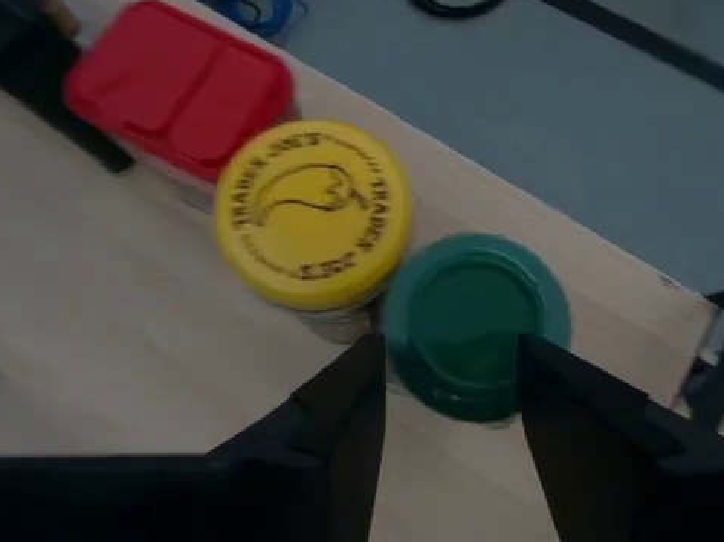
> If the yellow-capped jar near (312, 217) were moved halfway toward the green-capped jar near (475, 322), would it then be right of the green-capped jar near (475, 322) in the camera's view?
no
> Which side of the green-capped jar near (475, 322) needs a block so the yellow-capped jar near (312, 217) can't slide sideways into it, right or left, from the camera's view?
left
